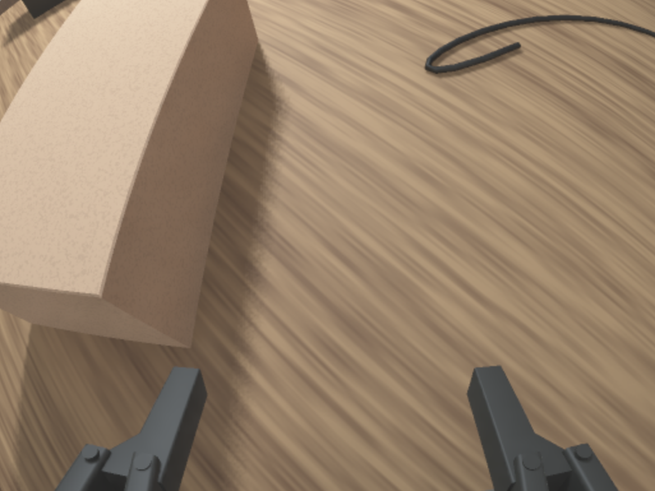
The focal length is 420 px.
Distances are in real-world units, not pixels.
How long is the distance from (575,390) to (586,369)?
0.040ft

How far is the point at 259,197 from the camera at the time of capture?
23.0cm

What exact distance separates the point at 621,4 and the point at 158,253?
43.6 cm

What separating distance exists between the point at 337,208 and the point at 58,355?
0.591ft

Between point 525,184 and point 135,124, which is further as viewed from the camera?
point 525,184

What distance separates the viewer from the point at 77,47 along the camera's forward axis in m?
0.196

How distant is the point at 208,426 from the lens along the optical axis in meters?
0.180

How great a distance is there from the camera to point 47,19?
38.2cm

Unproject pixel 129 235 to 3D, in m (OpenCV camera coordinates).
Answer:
(-0.073, -0.003, 0.144)

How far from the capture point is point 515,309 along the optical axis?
18.8 centimetres

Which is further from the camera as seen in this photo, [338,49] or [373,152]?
[338,49]

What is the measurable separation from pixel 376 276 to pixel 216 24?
0.165m

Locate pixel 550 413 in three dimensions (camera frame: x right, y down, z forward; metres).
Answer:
(0.102, 0.078, 0.164)

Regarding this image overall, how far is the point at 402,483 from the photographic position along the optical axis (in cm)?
16.1

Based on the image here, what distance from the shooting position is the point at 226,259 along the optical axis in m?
0.216

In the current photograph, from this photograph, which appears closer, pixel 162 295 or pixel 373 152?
pixel 162 295

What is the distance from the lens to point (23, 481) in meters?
0.169
